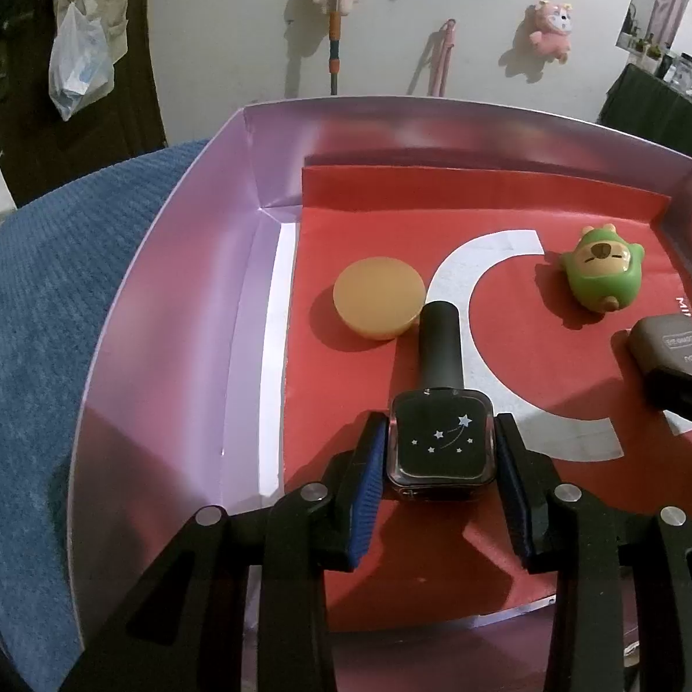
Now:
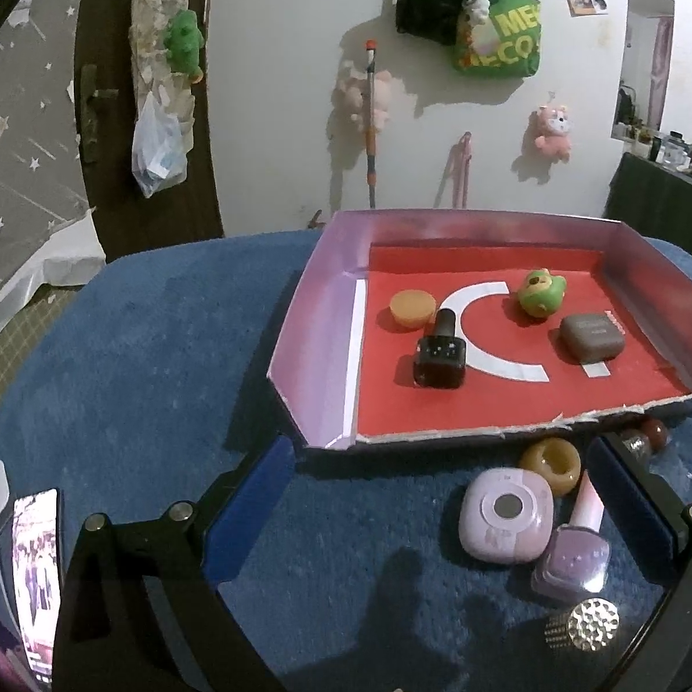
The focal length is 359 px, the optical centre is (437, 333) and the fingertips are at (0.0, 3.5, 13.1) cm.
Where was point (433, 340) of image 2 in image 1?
[425, 408]
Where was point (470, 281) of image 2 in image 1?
[478, 227]
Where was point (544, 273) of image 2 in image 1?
[614, 236]
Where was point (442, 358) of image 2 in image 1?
[450, 472]
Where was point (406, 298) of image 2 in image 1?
[367, 272]
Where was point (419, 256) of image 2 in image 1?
[390, 179]
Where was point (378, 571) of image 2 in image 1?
out of view
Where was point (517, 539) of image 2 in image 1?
out of view
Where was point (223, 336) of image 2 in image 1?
[76, 359]
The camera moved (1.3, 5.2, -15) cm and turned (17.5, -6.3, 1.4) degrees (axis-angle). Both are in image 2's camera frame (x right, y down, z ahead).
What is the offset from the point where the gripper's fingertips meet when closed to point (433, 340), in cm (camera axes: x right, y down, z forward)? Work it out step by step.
In image 1: (425, 408)
Lens distortion: small
Corrected for the turn = (425, 408) rotated by (-17.5, 6.3, -1.4) degrees = (469, 535)
Disparity in y = 535 - 340 = 195 px
Pixels from centre = 535 - 333 = 202 px
Depth = (focal length * move down - pixels from centre * move ahead) / disparity = (359 * 5.2 - 202 * (-15)) / 195 = (1866.8 - (-3030)) / 195 = 4896.8 / 195 = 25.1 cm
Right of the camera = (x - centre x) * depth / focal length = (433 - 437) * 25.1 / 359 = -0.3 cm
Down from the camera = (y - centre y) * depth / focal length = (340 - 333) * 25.1 / 359 = 0.5 cm
Offset = (right, down, depth) - fingertips = (-0.3, 0.5, 25.1) - (0.0, 3.5, 13.1) = (-0.3, -3.0, 12.0) cm
Between the fingers? no
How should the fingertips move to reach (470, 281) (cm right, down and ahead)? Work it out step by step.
In image 1: (478, 227)
Lens distortion: small
Corrected for the turn = (478, 227) rotated by (-17.5, 6.3, -1.4) degrees = (515, 337)
Disparity in y = 337 - 281 = 56 px
Pixels from centre = 337 - 333 = 4 px
Depth = (focal length * move down - pixels from centre * move ahead) / disparity = (359 * 5.2 - 4 * (-15)) / 56 = (1866.8 - (-60)) / 56 = 1926.8 / 56 = 34.4 cm
Right of the camera = (x - centre x) * depth / focal length = (470 - 437) * 34.4 / 359 = 3.2 cm
Down from the camera = (y - centre y) * depth / focal length = (281 - 333) * 34.4 / 359 = -5.0 cm
Offset = (right, down, depth) - fingertips = (3.2, -5.0, 34.4) - (0.0, 3.5, 13.1) = (3.2, -8.5, 21.3) cm
Between the fingers? no
